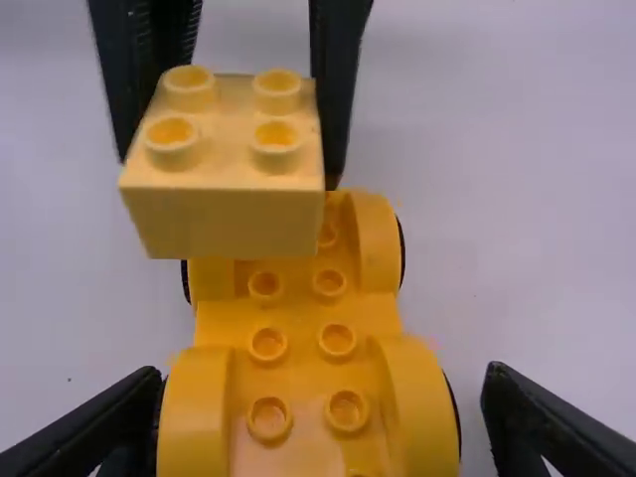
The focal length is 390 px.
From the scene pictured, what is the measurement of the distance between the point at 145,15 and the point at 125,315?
8.4cm

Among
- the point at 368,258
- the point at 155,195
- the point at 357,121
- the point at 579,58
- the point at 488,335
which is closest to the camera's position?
the point at 155,195

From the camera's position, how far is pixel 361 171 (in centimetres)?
16.9

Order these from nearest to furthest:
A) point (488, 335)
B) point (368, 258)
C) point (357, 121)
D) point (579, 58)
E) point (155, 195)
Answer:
1. point (155, 195)
2. point (368, 258)
3. point (488, 335)
4. point (357, 121)
5. point (579, 58)

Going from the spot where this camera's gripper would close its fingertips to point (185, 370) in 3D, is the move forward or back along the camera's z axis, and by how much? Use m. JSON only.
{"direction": "back", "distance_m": 0.019}

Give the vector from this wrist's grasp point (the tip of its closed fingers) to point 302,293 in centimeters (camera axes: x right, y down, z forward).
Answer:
(-0.5, -2.2, 0.4)

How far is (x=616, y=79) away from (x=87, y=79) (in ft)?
1.030

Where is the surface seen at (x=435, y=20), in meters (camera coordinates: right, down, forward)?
(0.087, -0.166, 0.288)

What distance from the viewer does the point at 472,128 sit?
0.196 m

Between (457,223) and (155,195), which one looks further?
(457,223)

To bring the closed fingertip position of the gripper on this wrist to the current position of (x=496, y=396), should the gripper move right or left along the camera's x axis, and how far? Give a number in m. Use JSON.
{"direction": "right", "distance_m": 0.039}

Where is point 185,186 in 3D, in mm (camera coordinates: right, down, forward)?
(-21, -9, 61)

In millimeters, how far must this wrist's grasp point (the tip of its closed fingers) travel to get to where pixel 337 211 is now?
46

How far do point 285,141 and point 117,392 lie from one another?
2.34 inches

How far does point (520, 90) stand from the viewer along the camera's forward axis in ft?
0.742

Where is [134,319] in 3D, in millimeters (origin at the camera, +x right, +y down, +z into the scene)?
(-56, 23, 118)

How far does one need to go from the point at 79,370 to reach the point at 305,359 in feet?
0.217

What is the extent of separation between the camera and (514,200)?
0.537 ft

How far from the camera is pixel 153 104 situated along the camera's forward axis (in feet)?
0.231

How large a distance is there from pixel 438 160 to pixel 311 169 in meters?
0.127

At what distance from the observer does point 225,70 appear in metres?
0.219

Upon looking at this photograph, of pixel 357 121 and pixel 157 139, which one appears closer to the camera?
pixel 157 139

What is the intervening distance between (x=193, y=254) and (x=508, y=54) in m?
0.269

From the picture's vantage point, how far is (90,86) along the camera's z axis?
0.200m

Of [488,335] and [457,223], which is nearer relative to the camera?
[488,335]

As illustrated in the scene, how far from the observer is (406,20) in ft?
0.931

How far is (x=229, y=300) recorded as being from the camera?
97mm
